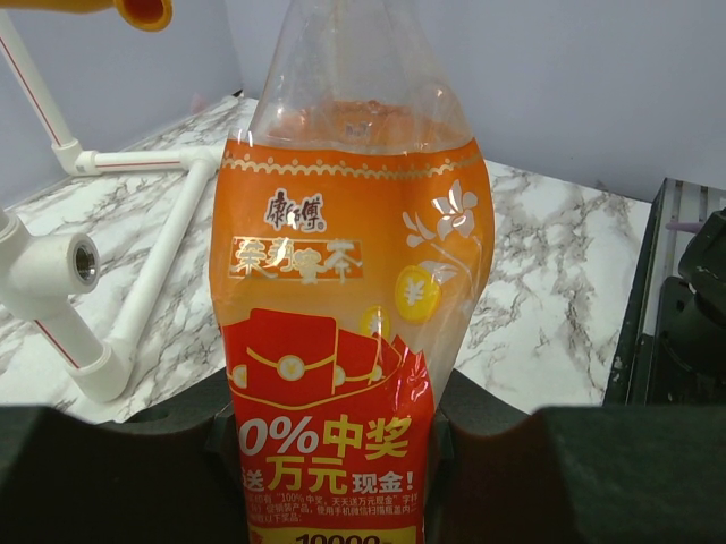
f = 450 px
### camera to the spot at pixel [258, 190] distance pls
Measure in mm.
72 millimeters

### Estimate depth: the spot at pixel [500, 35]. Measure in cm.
58.2 centimeters

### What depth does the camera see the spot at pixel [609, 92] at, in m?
0.561 meters

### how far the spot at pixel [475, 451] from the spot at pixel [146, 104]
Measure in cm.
80.8 centimeters

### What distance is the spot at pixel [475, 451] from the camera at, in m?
0.047 meters

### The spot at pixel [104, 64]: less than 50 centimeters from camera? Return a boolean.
false

